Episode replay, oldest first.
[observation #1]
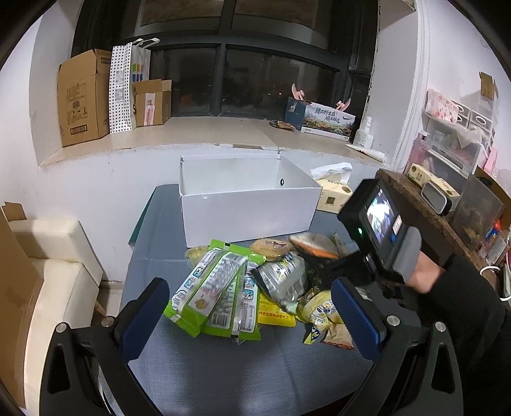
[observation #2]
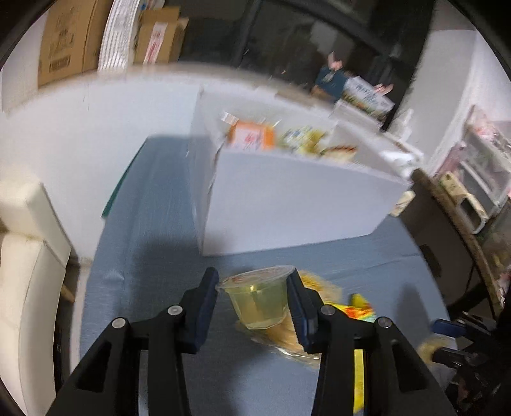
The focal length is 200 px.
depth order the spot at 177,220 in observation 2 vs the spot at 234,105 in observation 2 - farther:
spot at 234,105 in observation 2
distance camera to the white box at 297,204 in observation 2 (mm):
169
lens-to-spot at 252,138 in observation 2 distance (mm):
221
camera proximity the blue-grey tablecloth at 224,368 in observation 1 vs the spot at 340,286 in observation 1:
spot at 340,286 in observation 1
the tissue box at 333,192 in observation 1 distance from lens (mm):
509
